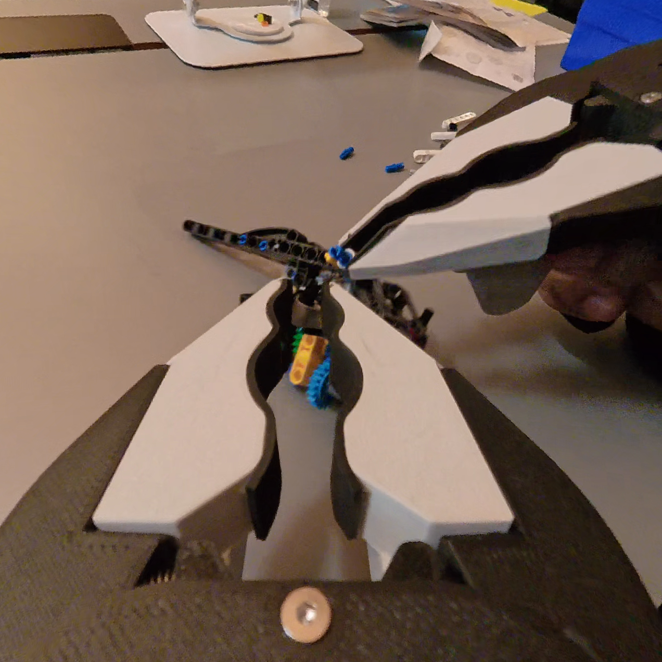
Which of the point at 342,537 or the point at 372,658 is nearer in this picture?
the point at 372,658

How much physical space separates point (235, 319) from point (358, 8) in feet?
2.270

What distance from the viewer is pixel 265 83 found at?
42.1 cm

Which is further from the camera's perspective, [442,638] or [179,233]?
[179,233]

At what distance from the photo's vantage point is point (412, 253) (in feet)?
0.467

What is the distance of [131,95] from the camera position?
369mm

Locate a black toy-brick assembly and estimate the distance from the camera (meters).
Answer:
(273, 243), 0.185 meters

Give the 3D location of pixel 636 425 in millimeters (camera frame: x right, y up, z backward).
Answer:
(154, -48, -221)

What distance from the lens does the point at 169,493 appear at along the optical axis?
0.067 m

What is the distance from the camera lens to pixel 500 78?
48.2 centimetres

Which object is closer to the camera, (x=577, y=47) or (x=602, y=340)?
(x=602, y=340)

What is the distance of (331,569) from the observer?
159 mm

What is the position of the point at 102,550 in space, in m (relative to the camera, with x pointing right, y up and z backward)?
(-0.033, -0.032, -0.059)

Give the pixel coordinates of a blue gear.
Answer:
(319, 387)

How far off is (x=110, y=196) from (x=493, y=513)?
11.76 inches

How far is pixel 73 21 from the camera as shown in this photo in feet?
1.494

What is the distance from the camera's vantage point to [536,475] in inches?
2.89

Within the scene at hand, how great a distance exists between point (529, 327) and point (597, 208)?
0.140 meters

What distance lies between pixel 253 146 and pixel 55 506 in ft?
1.084
